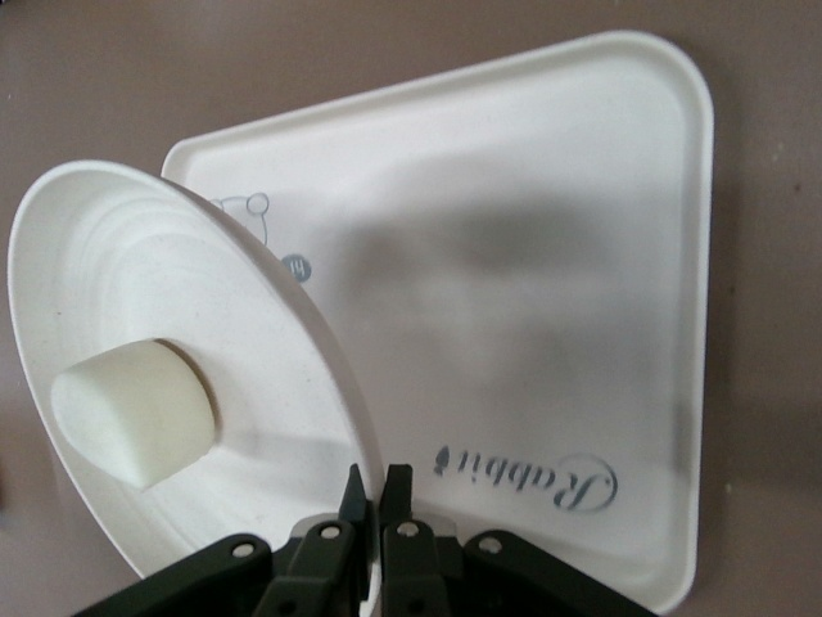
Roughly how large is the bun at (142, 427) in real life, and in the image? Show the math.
Actual size ≈ 5.1 cm
Edges: (105, 352), (167, 477)
Apparent size = √((167 − 105)² + (477 − 352)²) = 140 px
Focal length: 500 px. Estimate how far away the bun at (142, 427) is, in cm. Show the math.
Depth = focal length × actual size / apparent size = 500 × 5.1 / 140 = 18.2 cm
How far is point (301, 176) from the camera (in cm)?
25.6
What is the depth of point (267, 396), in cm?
17.8
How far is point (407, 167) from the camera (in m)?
0.225
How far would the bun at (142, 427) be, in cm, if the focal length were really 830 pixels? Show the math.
Depth = focal length × actual size / apparent size = 830 × 5.1 / 140 = 30.2 cm
